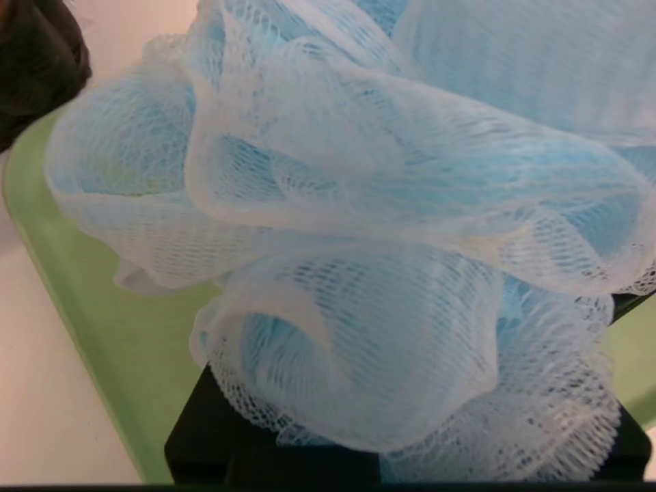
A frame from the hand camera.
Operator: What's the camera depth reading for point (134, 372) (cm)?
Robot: It's about 21.5 centimeters away.
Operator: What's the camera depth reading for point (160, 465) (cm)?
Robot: It's about 21.0 centimeters away.
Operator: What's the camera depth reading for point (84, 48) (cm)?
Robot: It's about 22.5 centimeters away.
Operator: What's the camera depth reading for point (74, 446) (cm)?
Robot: It's about 21.5 centimeters away.
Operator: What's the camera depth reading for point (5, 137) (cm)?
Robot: It's about 22.1 centimeters away.
